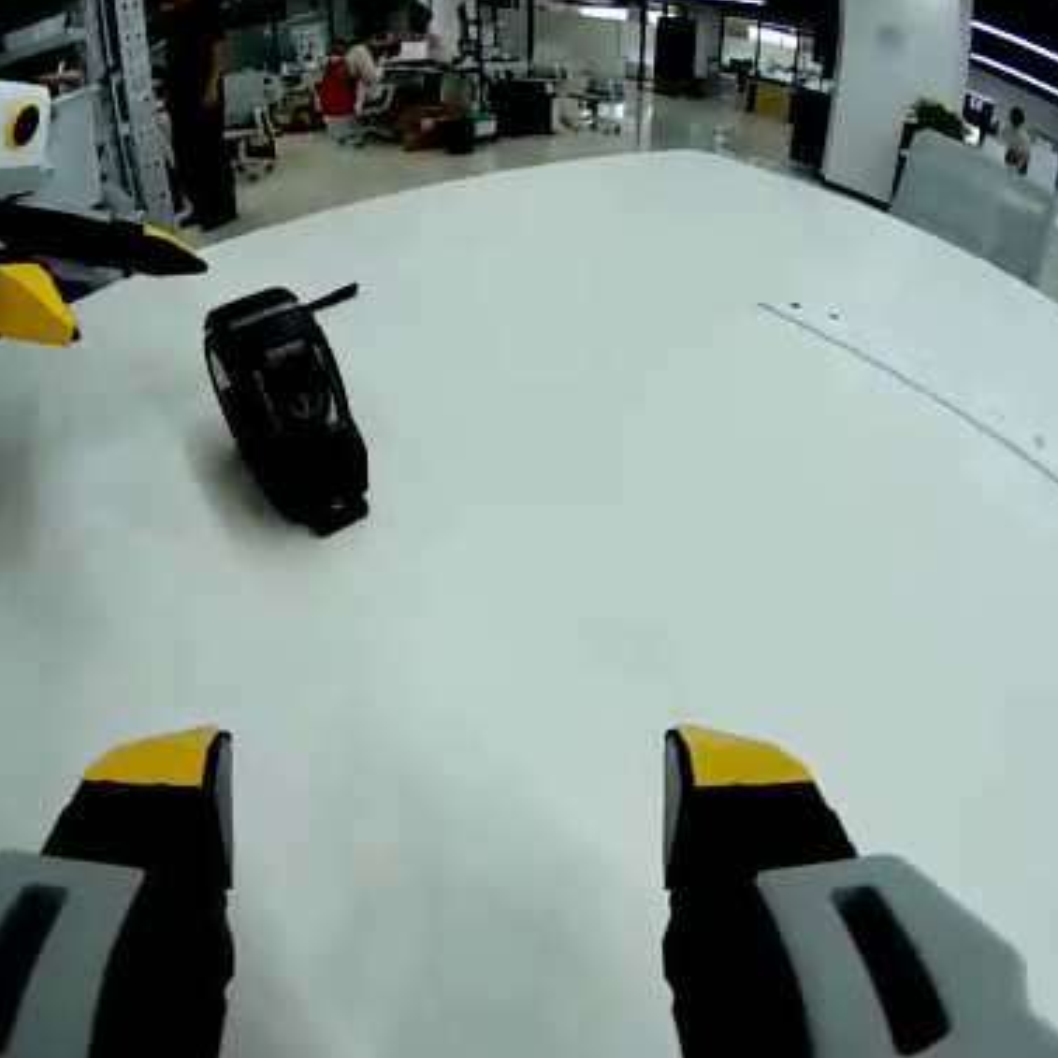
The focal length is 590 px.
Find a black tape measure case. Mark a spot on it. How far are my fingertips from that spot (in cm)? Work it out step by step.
Where the fingertips would meet: pixel (470, 730), depth: about 12.5 cm
Black tape measure case: pixel (270, 360), depth: about 22.3 cm
Forward = object depth - fingertip depth = 22.3 - 12.5 = 9.8 cm
Right of the fingertips: about -7.6 cm
Down from the fingertips: about -10.0 cm
Straight-line distance = sqrt(forward^2 + right^2 + down^2) = sqrt(9.8^2 + (-7.6)^2 + (-10.0)^2) = 15.9 cm
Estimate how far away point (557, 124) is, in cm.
452.8
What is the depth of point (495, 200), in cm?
63.3
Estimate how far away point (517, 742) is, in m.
0.175
